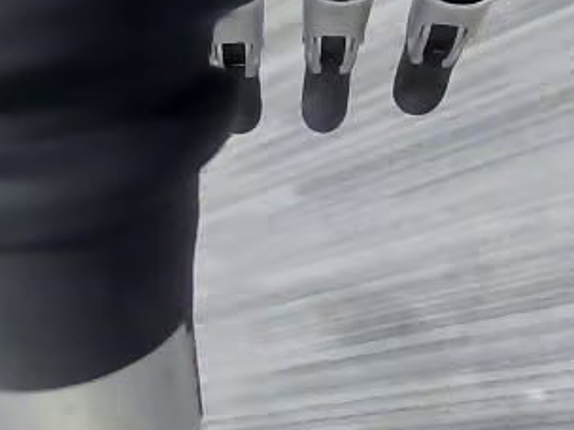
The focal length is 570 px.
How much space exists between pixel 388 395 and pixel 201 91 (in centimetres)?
63.6

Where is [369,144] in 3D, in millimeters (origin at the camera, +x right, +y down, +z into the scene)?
(105, -91, 739)

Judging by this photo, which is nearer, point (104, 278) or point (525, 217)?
point (104, 278)

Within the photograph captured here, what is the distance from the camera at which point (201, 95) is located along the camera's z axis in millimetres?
60

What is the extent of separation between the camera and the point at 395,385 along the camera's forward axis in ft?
2.12

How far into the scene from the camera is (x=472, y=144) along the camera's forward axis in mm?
664

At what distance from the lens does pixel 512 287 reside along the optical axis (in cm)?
60.4

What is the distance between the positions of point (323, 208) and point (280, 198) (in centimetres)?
7.6

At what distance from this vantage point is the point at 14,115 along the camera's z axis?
51 millimetres

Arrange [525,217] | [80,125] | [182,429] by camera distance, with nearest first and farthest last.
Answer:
[80,125] → [182,429] → [525,217]

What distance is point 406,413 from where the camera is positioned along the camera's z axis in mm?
630

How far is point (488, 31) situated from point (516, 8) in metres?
0.04

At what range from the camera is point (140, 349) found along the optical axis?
0.208ft

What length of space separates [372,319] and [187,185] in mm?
638

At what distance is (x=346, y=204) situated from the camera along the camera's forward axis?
28.94 inches

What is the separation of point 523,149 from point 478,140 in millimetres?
50

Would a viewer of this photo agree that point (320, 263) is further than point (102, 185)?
Yes

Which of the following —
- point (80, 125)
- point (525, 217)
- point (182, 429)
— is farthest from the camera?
point (525, 217)

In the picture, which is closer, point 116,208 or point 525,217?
point 116,208

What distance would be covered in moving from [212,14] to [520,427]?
607 mm

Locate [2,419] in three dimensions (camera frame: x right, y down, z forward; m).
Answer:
(-0.033, 0.024, 0.064)

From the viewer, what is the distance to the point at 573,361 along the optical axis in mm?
562

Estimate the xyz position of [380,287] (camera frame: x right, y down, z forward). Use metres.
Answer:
(0.111, 0.085, 0.681)
